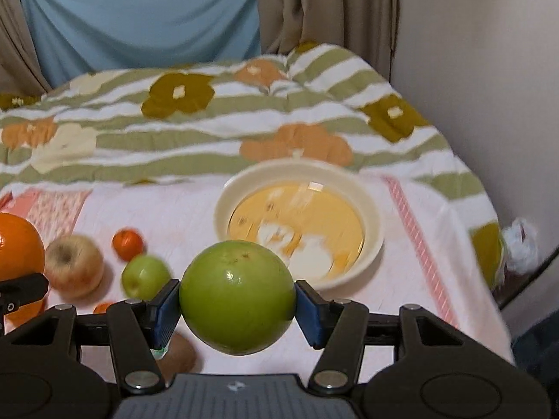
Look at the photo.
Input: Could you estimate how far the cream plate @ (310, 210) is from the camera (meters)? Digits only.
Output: 0.396
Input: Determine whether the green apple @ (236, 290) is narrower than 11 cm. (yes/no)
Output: yes
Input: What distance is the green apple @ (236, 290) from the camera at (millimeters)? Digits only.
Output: 116
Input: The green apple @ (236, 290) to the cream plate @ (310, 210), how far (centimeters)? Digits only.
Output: 29.7
